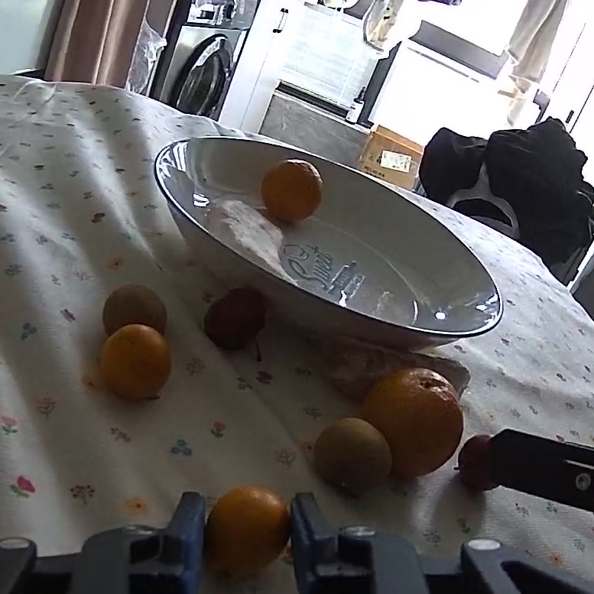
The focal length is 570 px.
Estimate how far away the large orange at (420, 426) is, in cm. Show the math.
Physical size ≈ 4.0 cm
Opposite edges: (390, 374), (443, 464)
Size in the image = √((443 - 390)² + (464 - 374)²) = 104 px
Distance from the camera = focal length × physical size / size in the image = 570 × 4.0 / 104 = 21.9 cm
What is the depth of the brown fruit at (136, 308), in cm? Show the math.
Physical size ≈ 2.4 cm
Opposite edges: (102, 309), (165, 308)
Size in the image = √((165 - 102)² + (309 - 308)²) = 63 px
Distance from the camera = focal length × physical size / size in the image = 570 × 2.4 / 63 = 21.7 cm
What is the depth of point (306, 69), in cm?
254.7
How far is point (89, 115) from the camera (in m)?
0.42
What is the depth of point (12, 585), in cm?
7.7
